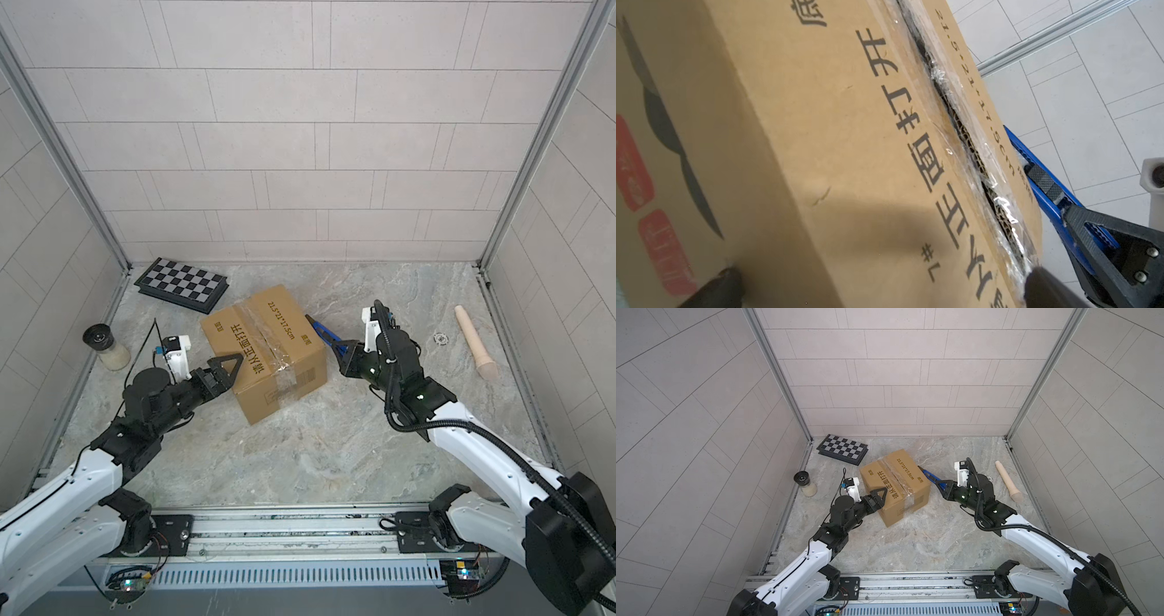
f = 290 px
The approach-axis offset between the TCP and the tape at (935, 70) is 99 millimeters.
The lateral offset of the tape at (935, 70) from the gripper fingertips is 32 millimeters right.
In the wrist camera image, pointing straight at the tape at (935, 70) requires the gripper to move up.
